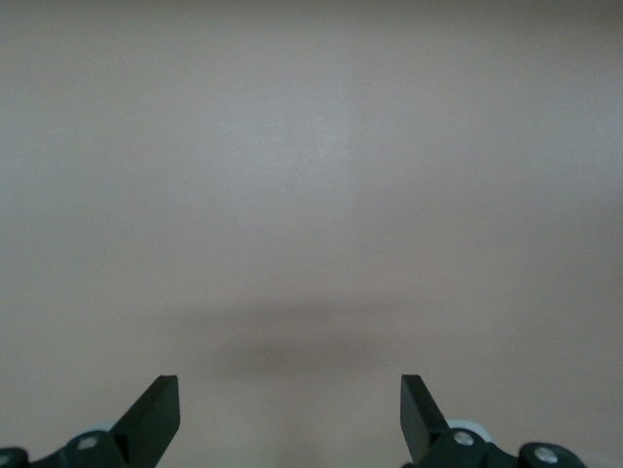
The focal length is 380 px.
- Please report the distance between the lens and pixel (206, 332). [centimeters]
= 64.0
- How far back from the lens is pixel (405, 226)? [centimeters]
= 64.1
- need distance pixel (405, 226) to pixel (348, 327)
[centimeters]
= 19.7
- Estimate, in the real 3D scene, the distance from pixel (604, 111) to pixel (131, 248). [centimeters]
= 83.5
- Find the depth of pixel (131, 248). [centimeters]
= 62.3
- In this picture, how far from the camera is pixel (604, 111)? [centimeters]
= 64.2
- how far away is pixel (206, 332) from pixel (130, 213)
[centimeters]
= 23.6
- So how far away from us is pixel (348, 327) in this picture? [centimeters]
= 65.0
